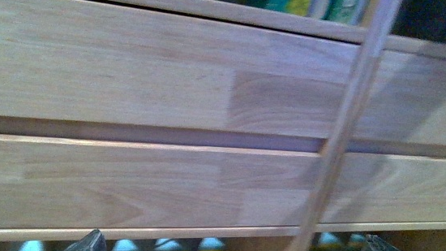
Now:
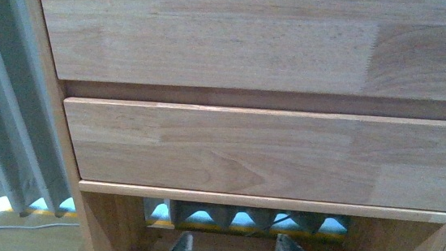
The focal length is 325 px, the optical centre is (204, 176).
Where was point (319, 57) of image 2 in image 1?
[186, 95]
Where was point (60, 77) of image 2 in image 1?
out of view
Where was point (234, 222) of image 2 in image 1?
[116, 250]
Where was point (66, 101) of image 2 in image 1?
out of view
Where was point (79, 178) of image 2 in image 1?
out of view
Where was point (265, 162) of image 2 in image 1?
[142, 194]
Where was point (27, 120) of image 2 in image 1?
out of view
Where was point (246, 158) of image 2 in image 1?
[123, 191]
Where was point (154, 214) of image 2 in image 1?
out of view
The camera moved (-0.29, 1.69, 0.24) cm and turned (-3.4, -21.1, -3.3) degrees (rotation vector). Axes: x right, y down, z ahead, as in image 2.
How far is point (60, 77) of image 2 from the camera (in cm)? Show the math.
Same point in image 1: out of view, so can't triangulate
Depth ≈ 41.6 cm
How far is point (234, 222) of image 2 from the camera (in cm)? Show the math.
Same point in image 1: (116, 250)
Lens distortion: small
Corrected for the turn = (116, 250) rotated by (3.4, 21.1, 3.3) degrees = (235, 226)
Disparity in y = 226 − 222 = 4 px, too small to triangulate
Depth ≈ 98.1 cm
